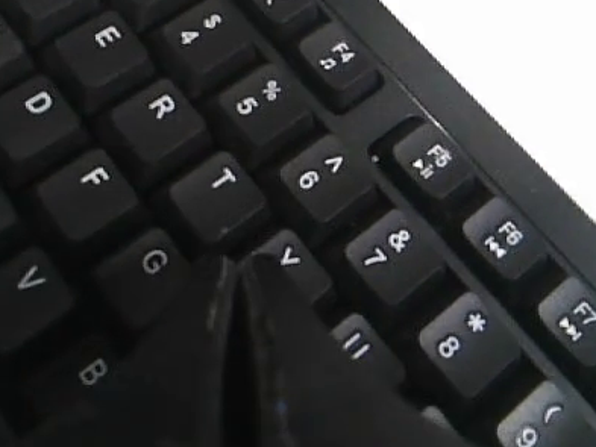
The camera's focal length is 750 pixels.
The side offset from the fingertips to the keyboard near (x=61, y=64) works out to 3.3 cm to the left.
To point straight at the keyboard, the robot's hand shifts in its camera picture up.
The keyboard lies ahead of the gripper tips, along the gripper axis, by 4.0 cm.
